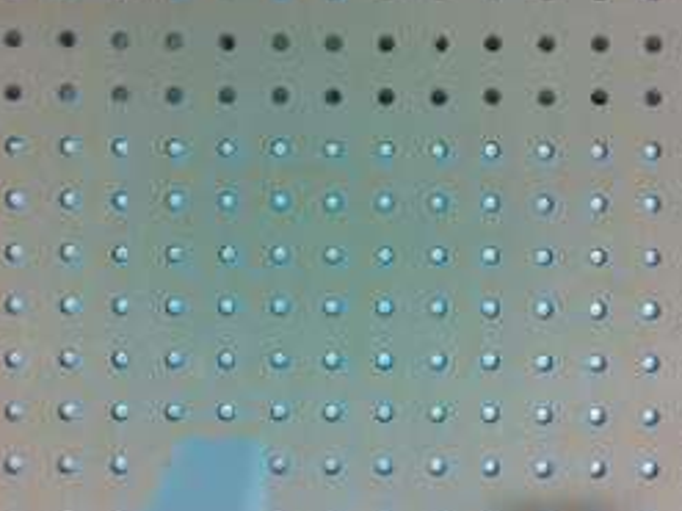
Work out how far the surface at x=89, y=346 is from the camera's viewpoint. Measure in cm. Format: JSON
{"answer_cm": 39.6}
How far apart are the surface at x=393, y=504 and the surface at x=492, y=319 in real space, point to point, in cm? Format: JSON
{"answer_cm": 9.9}
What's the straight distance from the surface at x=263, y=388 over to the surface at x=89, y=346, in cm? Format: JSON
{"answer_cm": 8.4}
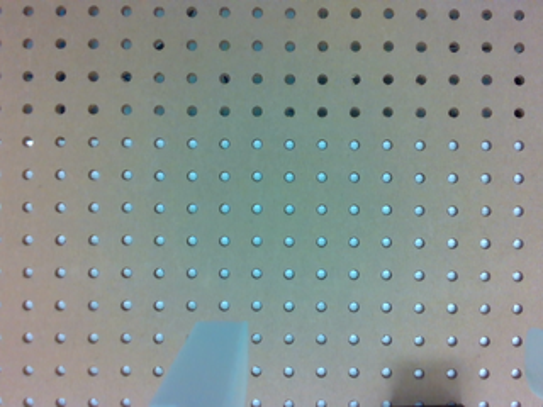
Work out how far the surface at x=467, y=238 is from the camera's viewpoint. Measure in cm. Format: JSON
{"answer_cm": 40.1}
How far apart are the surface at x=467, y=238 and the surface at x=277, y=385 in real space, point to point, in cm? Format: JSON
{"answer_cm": 18.4}
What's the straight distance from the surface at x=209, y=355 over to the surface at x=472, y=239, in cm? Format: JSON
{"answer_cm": 32.4}
